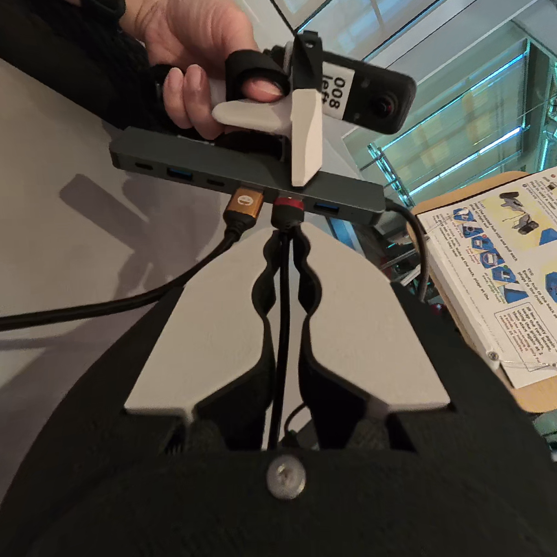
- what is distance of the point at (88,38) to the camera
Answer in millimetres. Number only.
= 223
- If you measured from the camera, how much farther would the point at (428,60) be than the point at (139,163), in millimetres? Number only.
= 2750
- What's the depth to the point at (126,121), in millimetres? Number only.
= 246
